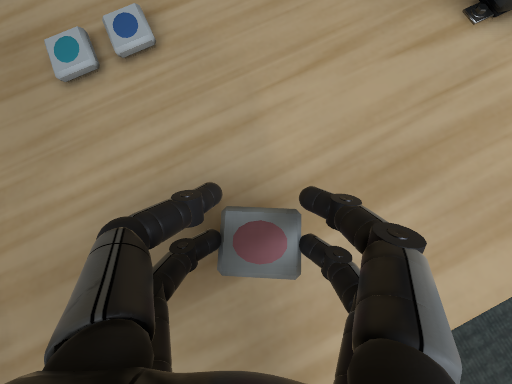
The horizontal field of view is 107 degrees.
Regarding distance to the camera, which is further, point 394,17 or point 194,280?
point 394,17

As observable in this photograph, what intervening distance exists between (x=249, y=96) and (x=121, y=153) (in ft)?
0.531

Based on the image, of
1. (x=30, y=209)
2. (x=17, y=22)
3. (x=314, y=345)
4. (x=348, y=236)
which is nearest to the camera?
(x=348, y=236)

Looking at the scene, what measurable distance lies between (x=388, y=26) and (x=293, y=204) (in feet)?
0.840

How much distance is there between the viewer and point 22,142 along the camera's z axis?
22.4 centimetres

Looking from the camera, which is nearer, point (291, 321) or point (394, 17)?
point (291, 321)

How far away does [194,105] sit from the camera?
0.226 meters

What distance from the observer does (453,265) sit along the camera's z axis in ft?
0.620

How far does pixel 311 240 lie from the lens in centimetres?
13.1

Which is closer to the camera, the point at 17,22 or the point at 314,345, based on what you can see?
the point at 314,345

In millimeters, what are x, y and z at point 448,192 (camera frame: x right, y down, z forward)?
(203, 1, 201)

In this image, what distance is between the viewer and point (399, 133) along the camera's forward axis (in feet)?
0.702

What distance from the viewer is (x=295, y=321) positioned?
0.184m

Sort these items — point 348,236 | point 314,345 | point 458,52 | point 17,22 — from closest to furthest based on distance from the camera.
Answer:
point 348,236
point 314,345
point 458,52
point 17,22

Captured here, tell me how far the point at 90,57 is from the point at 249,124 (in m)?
0.206

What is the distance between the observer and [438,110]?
21.8 centimetres

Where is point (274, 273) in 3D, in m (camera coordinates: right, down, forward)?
(0.013, 0.056, 0.132)

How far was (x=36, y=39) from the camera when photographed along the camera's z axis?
0.815 ft

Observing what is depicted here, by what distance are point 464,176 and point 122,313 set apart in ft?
0.993

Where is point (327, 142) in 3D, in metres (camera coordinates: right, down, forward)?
(0.080, -0.056, 0.214)

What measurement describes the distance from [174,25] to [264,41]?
0.392 feet

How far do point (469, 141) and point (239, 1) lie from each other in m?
0.325

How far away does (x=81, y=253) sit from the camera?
200mm
